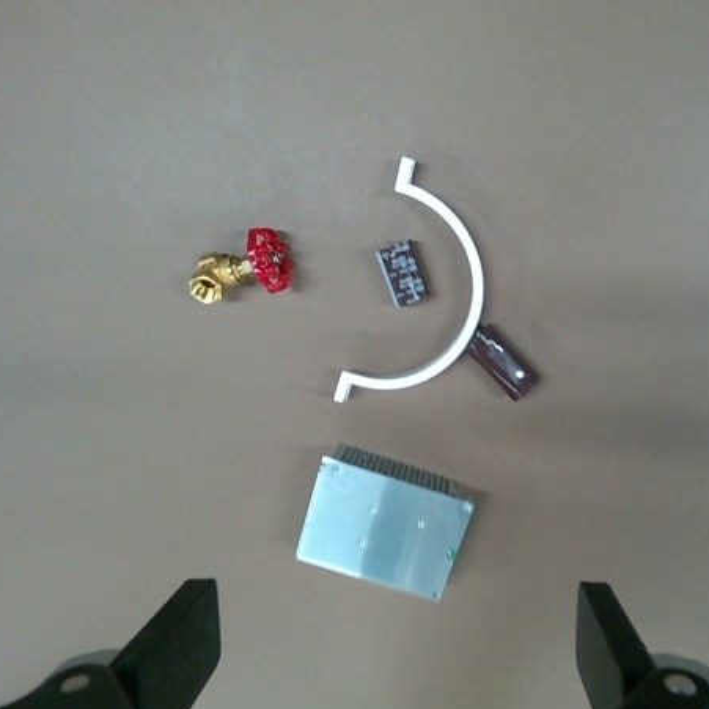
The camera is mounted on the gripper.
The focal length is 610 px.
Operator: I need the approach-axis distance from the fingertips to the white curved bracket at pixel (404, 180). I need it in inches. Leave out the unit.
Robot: 12.1
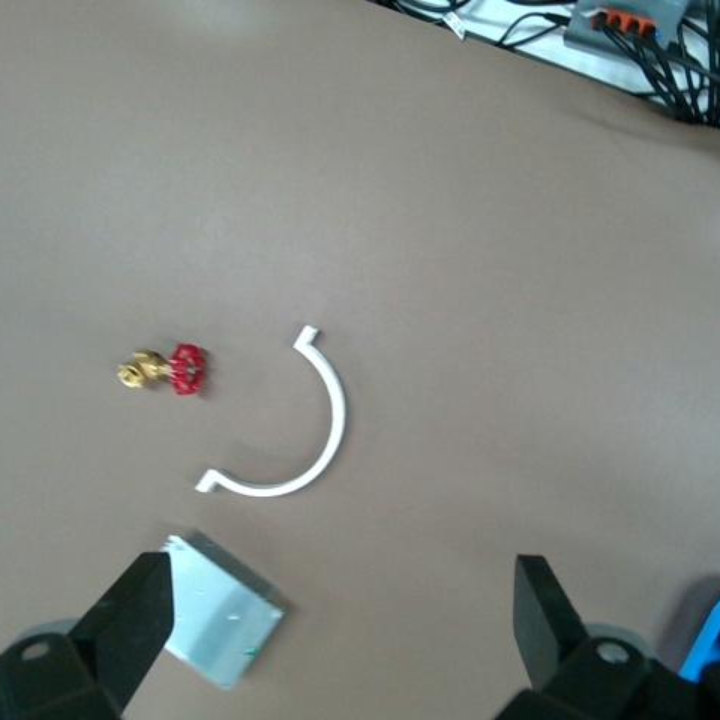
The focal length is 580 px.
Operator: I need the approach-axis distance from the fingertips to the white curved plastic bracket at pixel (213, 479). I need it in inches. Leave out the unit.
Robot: 15.9
